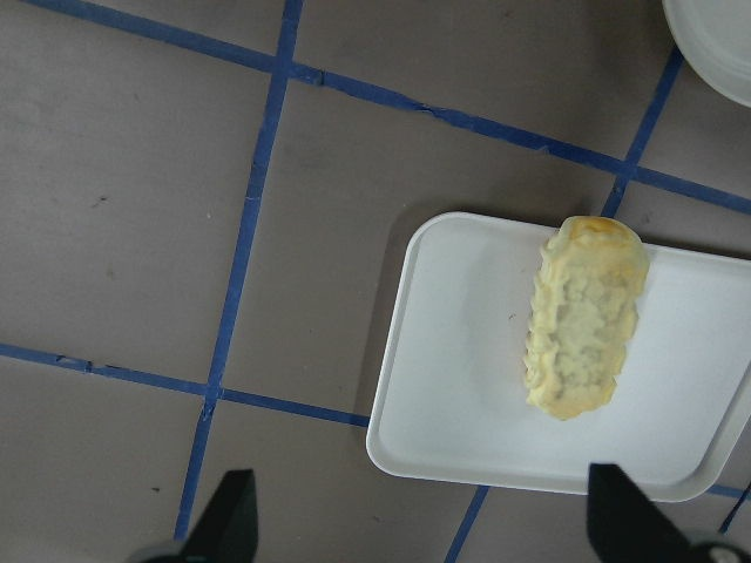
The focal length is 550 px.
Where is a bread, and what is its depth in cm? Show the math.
Position in the image: (590, 276)
Edges: (532, 307), (634, 329)
Apparent size = sqrt((634 - 532)^2 + (329 - 307)^2) = 104 px
Physical size: about 6.7 cm
Depth = focal length * physical size / apparent size = 550 * 6.7 / 104 = 35.4 cm
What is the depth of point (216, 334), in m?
0.391
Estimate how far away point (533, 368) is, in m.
0.384
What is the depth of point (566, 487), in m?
0.456
